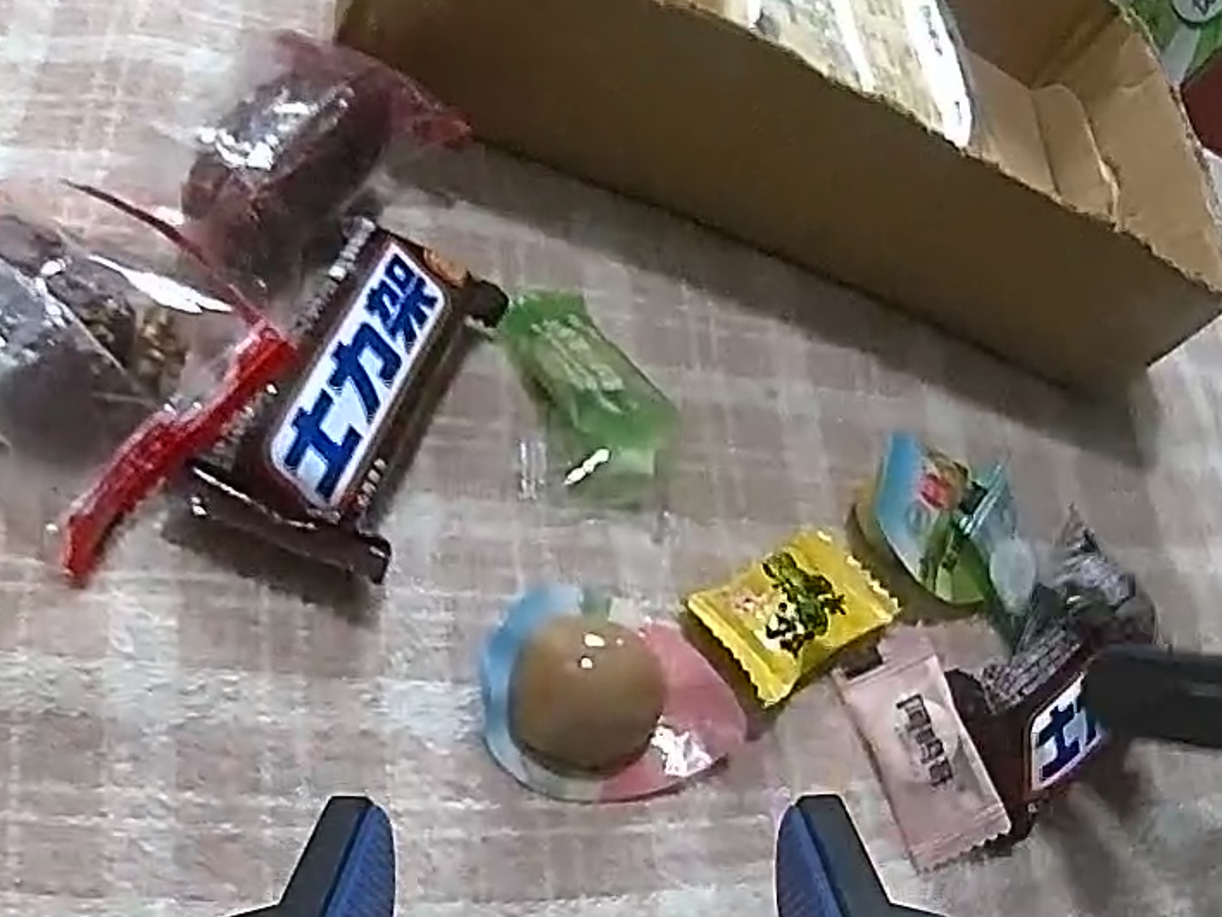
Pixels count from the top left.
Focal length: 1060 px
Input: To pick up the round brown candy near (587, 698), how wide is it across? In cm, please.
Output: 2.6 centimetres.
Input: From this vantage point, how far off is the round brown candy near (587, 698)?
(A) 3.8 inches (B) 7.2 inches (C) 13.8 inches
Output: (B) 7.2 inches
